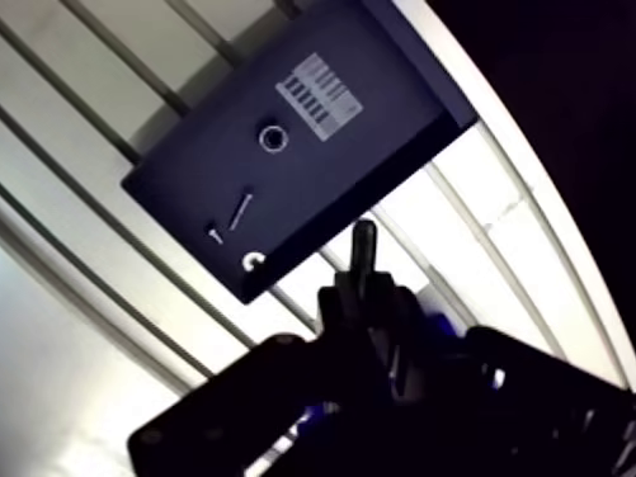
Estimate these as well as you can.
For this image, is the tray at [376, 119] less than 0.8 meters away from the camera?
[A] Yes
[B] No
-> [A]
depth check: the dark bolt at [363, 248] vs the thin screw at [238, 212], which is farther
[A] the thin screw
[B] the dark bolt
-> [A]
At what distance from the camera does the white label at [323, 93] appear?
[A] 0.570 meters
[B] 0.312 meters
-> [B]
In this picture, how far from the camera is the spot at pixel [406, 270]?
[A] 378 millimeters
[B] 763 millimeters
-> [A]
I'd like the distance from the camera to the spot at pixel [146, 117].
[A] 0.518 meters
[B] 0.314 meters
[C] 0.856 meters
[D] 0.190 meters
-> [B]
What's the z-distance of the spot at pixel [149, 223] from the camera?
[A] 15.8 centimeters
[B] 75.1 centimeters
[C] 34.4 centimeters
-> [C]
